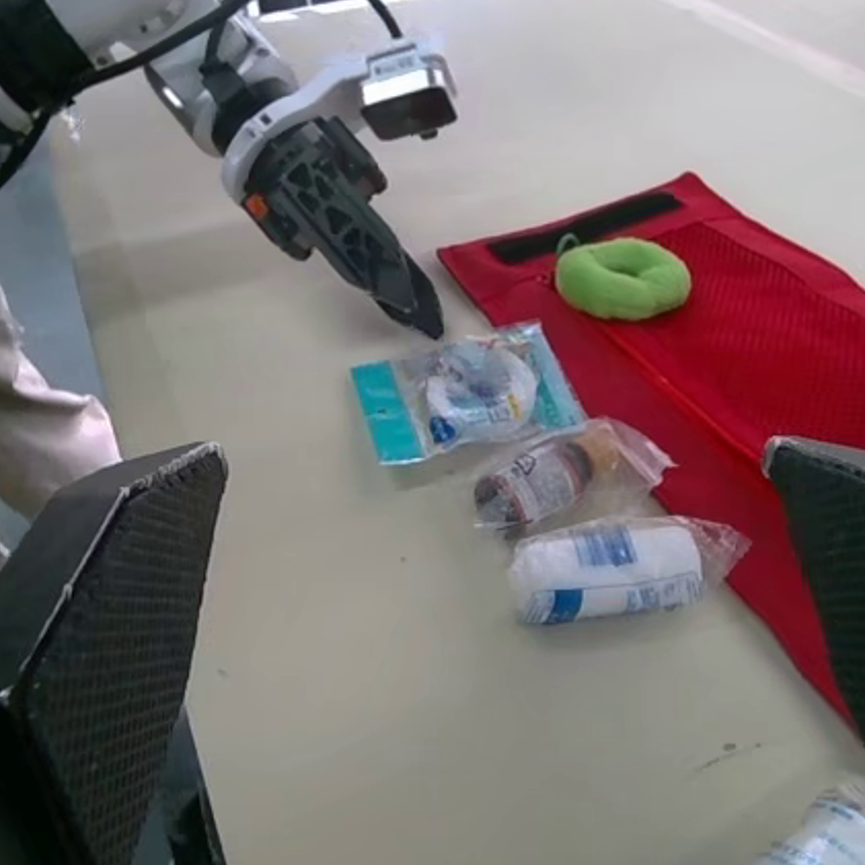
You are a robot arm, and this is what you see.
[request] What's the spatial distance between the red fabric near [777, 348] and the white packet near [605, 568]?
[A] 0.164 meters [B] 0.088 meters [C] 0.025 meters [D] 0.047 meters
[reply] [A]
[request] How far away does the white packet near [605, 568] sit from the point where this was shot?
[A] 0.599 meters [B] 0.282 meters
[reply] [B]
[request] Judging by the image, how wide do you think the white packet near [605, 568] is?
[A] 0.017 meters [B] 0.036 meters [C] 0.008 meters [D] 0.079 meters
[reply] [B]
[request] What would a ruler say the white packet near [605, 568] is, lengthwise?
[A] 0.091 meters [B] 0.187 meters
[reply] [A]
